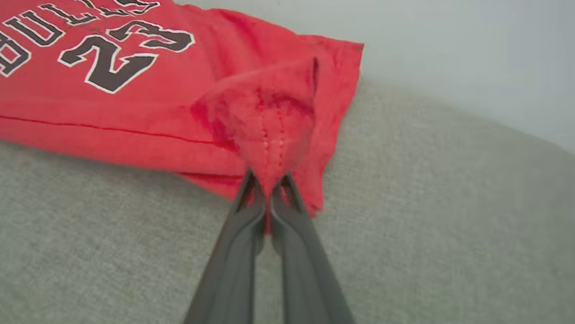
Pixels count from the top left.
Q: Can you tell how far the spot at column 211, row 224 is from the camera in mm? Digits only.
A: 151
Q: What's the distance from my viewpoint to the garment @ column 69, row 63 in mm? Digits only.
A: 191
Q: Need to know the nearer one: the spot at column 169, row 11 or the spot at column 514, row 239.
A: spot at column 514, row 239
